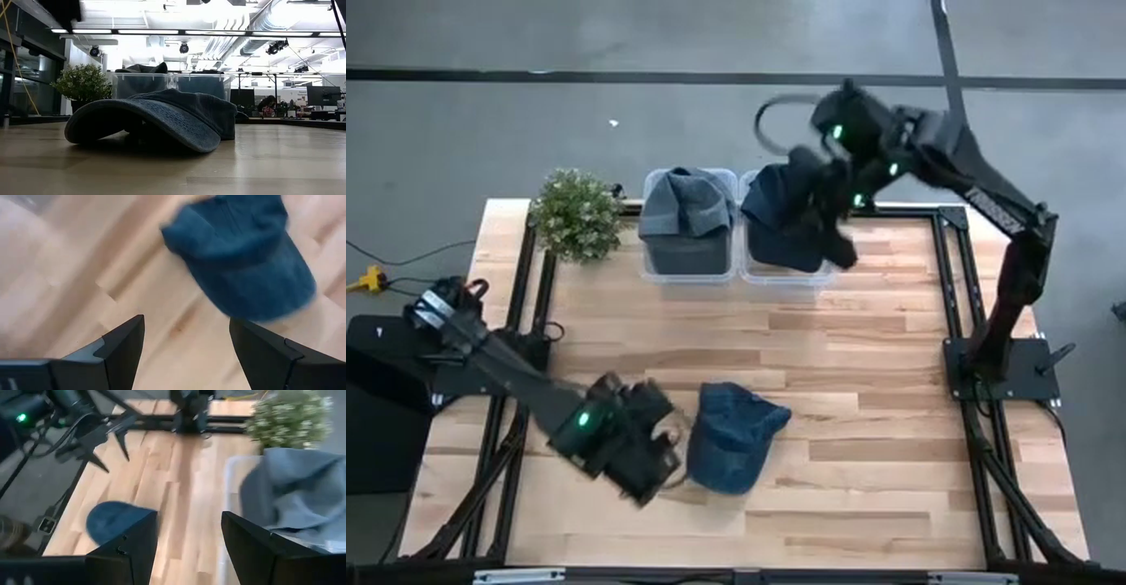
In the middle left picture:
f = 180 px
[INFO] fingertip move to the hat at 243,259: right: 7 centimetres, up: 2 centimetres, forward: 12 centimetres
